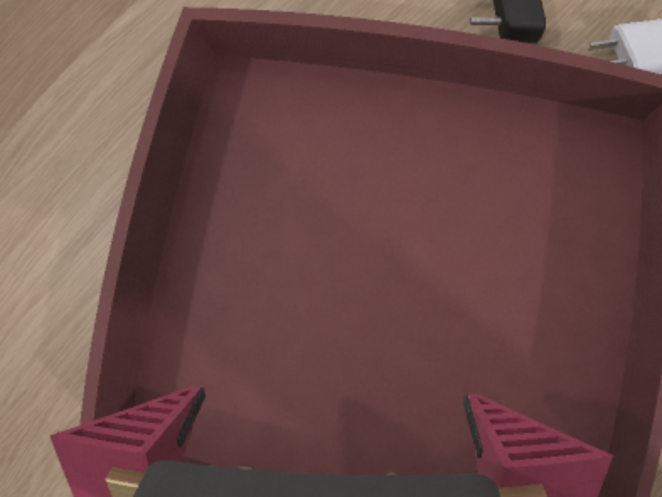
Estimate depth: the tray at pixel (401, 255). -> Approximately 23.6 cm
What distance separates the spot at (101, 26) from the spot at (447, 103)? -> Approximately 115.3 cm
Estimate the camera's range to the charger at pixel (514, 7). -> Approximately 22.7 cm
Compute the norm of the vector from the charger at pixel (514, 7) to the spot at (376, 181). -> Approximately 11.7 cm
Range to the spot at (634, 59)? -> Approximately 22.2 cm
